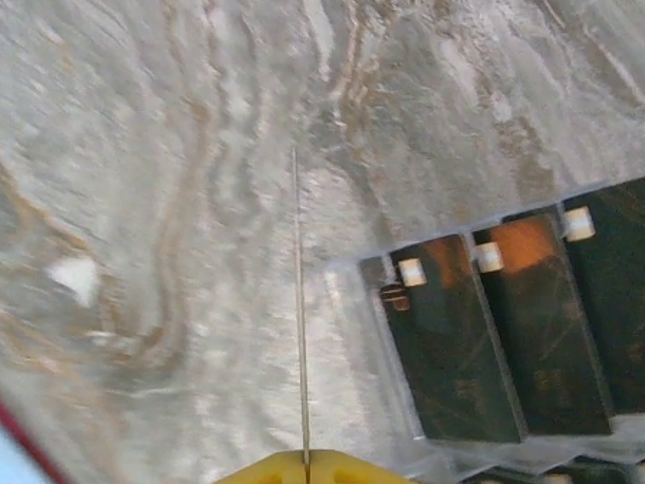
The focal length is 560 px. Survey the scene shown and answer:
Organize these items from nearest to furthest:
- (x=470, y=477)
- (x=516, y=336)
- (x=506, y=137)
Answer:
(x=516, y=336) < (x=470, y=477) < (x=506, y=137)

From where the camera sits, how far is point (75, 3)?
24.3 centimetres

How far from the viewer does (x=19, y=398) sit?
8.69 inches

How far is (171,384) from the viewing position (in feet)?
0.793

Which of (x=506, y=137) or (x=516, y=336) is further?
(x=506, y=137)

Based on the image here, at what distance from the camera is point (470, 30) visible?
12.28 inches

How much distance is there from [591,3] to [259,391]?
0.296 meters

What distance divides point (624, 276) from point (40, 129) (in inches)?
9.28

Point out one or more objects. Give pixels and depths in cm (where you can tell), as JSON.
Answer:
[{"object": "clear shallow tray", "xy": [367, 352]}, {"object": "card holder", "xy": [461, 339], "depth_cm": 21.6}]

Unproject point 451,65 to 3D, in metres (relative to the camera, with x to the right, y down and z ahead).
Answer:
(0.069, -0.094, 0.306)

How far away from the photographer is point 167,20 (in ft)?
0.841

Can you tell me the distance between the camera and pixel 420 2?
303 millimetres

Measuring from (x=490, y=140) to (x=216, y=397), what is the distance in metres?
0.197

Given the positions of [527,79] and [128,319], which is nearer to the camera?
[128,319]

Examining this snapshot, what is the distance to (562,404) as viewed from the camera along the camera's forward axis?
0.689 feet

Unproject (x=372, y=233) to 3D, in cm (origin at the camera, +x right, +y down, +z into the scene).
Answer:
(2.5, -0.4, 28.1)

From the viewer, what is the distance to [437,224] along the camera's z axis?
0.965 ft

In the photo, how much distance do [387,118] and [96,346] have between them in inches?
6.96
